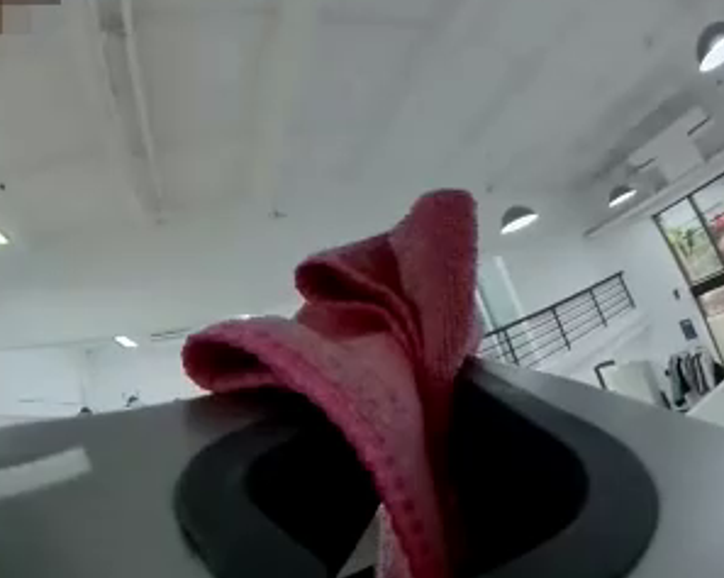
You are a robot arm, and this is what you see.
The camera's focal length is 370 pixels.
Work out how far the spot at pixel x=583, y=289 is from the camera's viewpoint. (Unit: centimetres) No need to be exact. 598 centimetres
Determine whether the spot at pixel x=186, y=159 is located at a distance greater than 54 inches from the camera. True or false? true
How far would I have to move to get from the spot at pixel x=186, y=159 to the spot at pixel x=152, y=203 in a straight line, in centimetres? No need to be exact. 81 centimetres
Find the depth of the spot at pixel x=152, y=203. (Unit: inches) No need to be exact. 149 inches
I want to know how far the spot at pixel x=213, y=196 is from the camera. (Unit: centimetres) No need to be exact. 398 centimetres
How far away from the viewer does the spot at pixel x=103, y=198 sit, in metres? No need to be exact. 3.50 metres
